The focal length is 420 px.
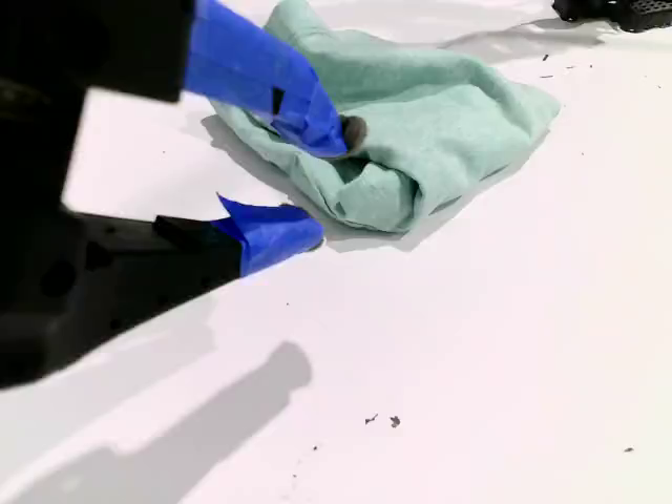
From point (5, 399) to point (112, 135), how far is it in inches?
5.20

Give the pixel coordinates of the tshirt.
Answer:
(420, 117)

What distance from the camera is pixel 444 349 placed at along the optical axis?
0.116m

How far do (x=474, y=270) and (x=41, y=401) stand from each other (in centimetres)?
13.2

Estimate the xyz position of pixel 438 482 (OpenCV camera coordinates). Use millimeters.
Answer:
(23, 52, 94)

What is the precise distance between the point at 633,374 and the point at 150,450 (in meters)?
0.128

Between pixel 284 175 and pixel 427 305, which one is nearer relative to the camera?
pixel 427 305

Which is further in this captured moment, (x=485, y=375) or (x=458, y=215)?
(x=458, y=215)

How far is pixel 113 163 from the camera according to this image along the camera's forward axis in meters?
0.185

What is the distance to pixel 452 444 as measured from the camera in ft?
0.327

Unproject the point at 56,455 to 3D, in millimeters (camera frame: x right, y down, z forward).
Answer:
(-71, 49, 103)

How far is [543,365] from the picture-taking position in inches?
4.40

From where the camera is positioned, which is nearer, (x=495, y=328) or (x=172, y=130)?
(x=495, y=328)

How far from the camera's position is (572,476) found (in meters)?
0.095

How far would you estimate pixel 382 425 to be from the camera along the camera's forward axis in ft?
0.339

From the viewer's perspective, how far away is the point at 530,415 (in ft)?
0.341

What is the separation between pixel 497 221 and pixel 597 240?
0.109ft

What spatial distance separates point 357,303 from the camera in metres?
0.128
